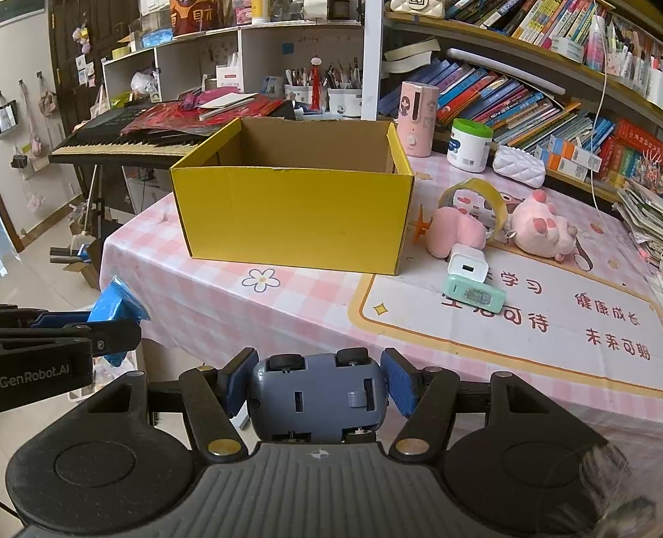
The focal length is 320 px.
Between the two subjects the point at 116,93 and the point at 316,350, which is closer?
the point at 316,350

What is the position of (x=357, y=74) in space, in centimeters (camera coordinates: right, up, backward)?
(8.4, 59.1, -84.0)

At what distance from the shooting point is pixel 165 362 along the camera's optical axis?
1040mm

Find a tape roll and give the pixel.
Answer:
[475, 204]

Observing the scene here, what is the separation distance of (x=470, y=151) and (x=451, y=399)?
632mm

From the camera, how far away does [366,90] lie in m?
0.669

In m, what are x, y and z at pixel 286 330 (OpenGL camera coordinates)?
(-0.044, -0.060, -0.308)

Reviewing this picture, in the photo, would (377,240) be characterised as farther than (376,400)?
Yes

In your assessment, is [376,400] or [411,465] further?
[376,400]

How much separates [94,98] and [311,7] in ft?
5.537

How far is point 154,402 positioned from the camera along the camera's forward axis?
3.02 inches

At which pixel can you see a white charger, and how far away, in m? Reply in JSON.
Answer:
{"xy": [466, 264], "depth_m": 0.316}

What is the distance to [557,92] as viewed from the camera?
1.773ft

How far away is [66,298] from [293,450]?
70.87 inches

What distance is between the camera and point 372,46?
0.594 m

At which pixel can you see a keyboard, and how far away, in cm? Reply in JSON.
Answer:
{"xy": [128, 140], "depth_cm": 72.1}

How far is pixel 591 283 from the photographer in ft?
1.165

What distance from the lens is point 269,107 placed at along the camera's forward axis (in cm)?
71.9

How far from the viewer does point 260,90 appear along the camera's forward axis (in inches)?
35.14

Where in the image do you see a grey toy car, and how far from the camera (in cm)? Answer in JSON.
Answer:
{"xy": [319, 397], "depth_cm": 11.1}

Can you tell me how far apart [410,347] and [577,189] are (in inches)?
27.87
